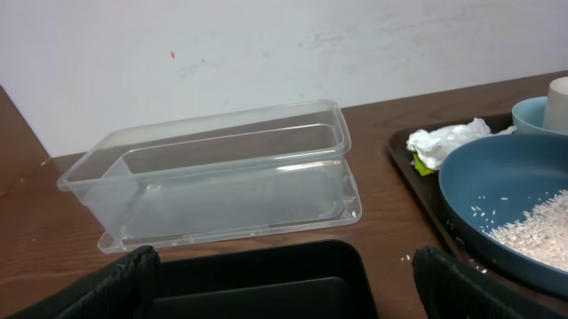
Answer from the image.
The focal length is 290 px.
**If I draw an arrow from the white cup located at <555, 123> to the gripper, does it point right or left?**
Left.

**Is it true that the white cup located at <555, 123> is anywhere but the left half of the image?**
Yes.

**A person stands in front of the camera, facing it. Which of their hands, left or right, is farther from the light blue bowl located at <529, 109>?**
Right.

